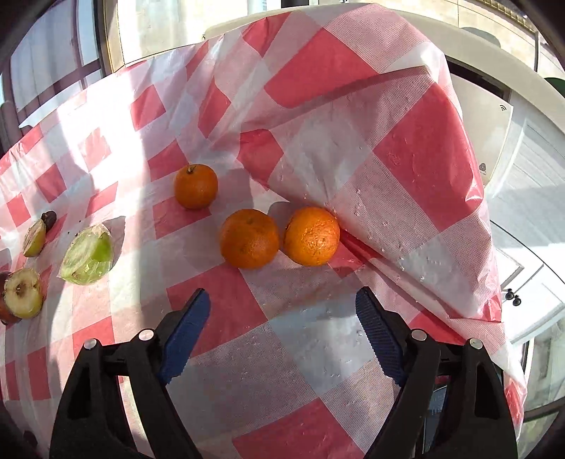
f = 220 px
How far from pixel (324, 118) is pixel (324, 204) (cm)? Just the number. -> 5.8
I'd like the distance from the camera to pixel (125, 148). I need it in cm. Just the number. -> 25.1
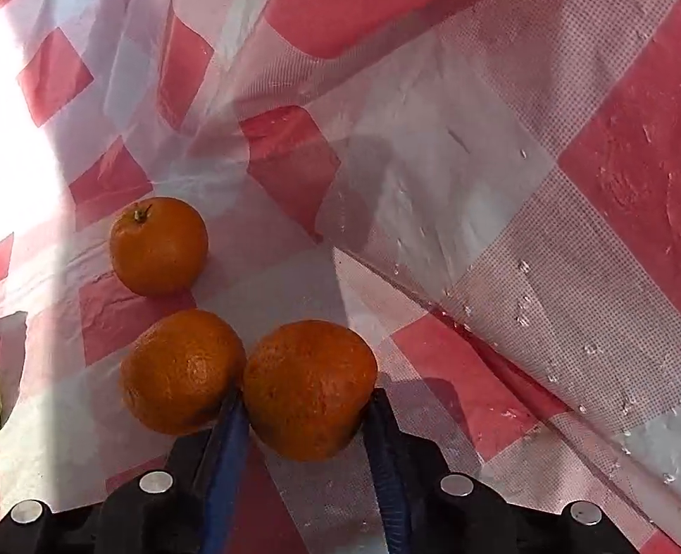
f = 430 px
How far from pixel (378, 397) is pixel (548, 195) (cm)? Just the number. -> 6.8
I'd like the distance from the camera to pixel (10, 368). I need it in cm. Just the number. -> 16.7
